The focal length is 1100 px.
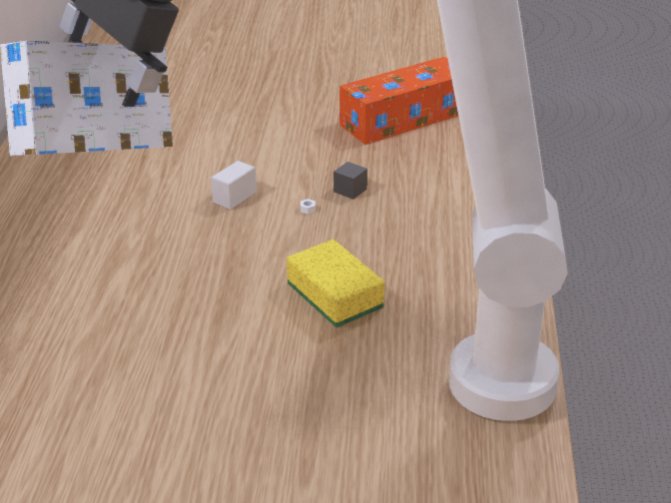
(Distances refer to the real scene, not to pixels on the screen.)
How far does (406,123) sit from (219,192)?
329mm

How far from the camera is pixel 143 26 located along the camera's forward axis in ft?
3.091

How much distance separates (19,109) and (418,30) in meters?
1.114

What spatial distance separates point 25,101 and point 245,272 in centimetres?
46.1

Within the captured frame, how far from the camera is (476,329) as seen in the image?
113.1 centimetres

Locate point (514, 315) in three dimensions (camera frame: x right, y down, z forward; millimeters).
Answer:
(176, 63, 1081)

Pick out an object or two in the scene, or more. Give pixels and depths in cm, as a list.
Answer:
- block [349, 180]: 147.3 cm
- box [397, 101]: 160.1 cm
- sponge [335, 282]: 126.6 cm

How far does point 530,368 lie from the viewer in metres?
1.132

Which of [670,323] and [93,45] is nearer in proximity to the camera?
[93,45]

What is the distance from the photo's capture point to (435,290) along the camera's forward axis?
1.318m

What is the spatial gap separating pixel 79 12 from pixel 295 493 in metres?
0.490

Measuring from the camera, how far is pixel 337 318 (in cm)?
125.4

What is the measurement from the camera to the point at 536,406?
1127 millimetres

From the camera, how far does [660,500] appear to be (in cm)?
223.5

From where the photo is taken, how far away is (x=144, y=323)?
4.164ft

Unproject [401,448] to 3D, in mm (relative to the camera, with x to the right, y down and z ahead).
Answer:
(66, 197, 1103)

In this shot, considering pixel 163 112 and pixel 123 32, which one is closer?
pixel 123 32

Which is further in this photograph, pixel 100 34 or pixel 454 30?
pixel 100 34
